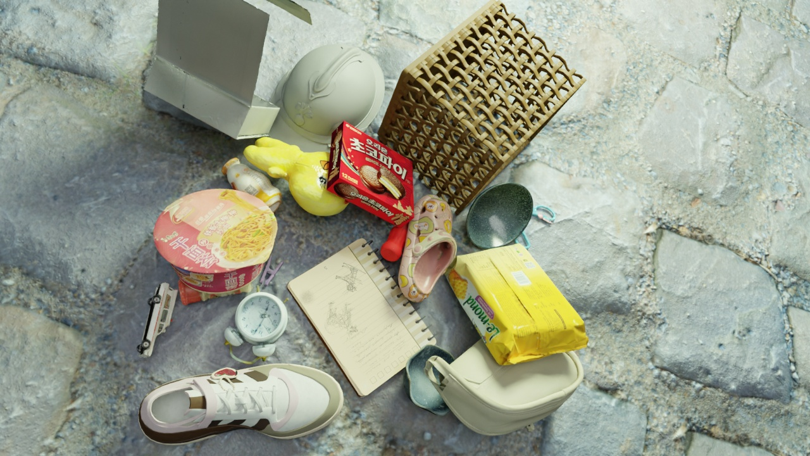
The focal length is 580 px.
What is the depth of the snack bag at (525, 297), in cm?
96.1
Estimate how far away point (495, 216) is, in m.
1.032
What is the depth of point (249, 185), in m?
0.946
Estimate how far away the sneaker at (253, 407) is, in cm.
83.7
